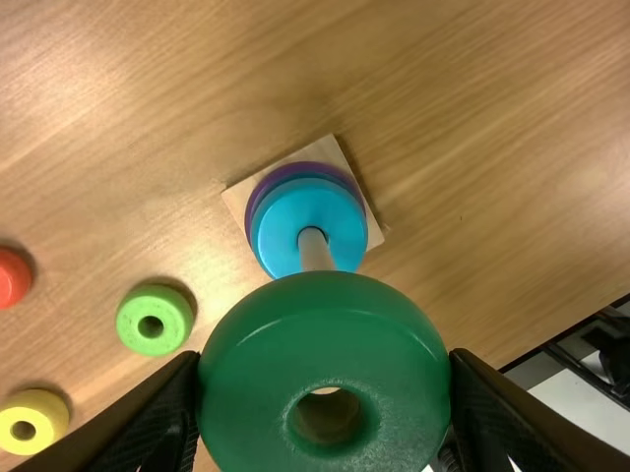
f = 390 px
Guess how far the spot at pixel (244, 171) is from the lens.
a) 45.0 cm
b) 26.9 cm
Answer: b
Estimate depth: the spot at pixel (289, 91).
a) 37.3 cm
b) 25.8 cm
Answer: b
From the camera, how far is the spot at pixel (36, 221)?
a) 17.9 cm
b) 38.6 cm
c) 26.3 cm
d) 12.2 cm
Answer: c
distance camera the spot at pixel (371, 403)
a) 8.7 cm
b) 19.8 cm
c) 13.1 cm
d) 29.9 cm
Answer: a
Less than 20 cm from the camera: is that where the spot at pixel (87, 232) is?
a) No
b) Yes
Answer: a
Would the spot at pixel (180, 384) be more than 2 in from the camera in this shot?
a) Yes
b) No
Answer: a
